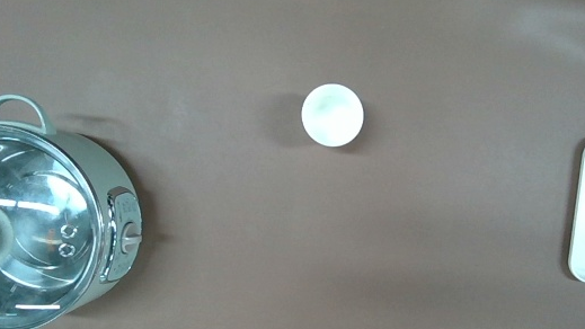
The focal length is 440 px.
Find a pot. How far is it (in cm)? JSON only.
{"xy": [44, 213], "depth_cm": 55.0}
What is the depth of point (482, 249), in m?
0.652
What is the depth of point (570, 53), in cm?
62.8
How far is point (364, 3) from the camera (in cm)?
61.6
